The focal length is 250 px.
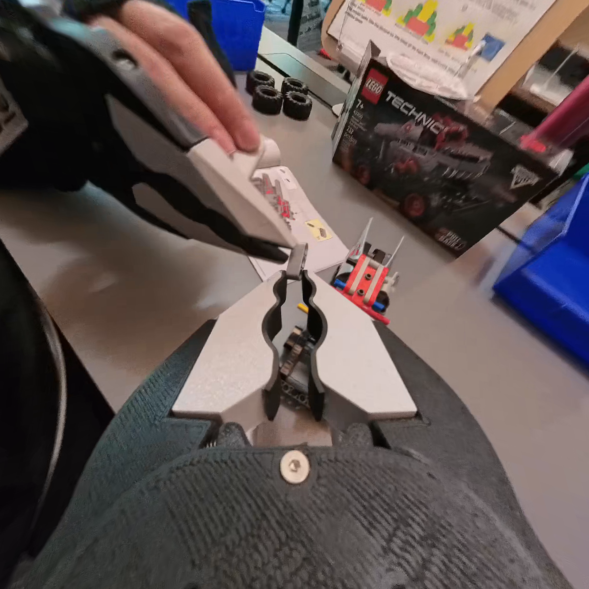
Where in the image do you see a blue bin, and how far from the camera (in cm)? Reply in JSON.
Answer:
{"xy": [548, 271], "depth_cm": 40.9}

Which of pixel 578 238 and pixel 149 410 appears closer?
pixel 149 410

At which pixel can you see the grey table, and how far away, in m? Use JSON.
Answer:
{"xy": [476, 362], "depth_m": 0.282}

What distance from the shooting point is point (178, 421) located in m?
0.061

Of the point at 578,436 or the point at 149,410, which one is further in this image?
the point at 578,436

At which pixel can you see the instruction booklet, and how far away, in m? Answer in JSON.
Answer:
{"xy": [306, 229], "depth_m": 0.329}

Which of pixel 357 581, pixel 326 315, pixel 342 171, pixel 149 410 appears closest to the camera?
pixel 357 581

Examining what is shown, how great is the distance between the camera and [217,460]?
0.051m

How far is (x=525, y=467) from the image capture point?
23.2 cm

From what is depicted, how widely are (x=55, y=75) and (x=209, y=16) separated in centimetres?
11.2

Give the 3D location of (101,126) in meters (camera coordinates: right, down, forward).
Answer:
(-0.092, -0.080, 0.118)

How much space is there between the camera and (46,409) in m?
0.204

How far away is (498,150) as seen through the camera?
0.279 metres

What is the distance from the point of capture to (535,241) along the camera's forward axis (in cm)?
34.4

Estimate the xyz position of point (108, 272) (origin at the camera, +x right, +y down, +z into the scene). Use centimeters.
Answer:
(-17.8, -2.1, 23.7)

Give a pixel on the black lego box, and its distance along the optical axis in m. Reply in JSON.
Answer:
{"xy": [430, 153], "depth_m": 0.324}

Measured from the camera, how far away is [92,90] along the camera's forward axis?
10.4 cm

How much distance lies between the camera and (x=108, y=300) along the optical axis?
0.735ft

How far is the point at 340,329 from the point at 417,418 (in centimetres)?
3.6

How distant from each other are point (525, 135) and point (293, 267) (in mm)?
363

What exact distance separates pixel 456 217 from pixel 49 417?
496 millimetres
